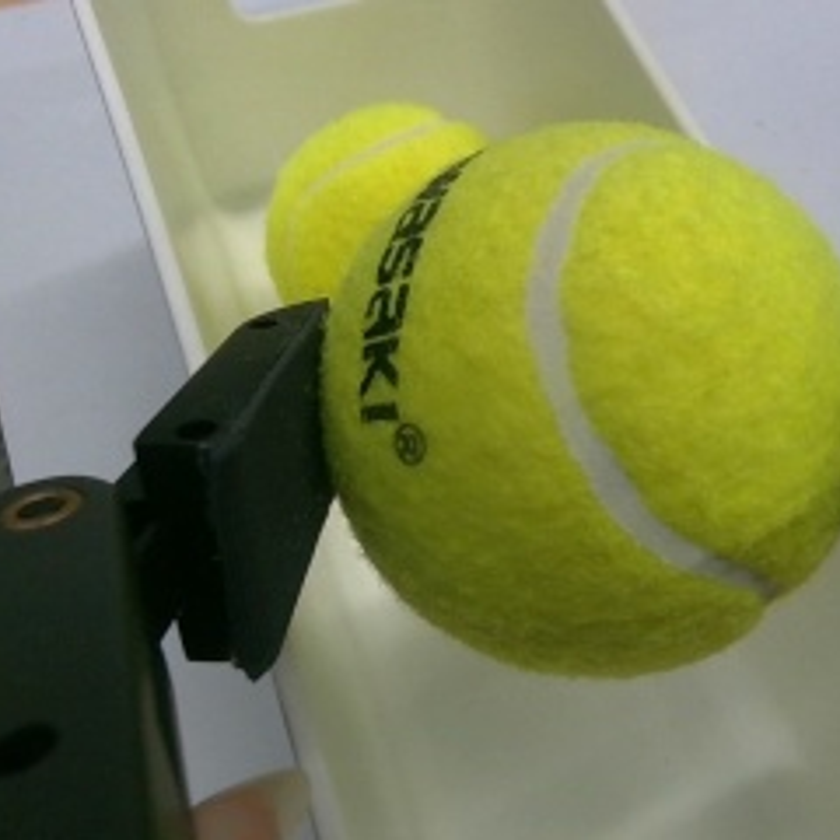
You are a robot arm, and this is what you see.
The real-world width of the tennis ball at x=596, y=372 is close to 6.4cm.
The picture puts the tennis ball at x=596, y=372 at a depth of 7.4cm.
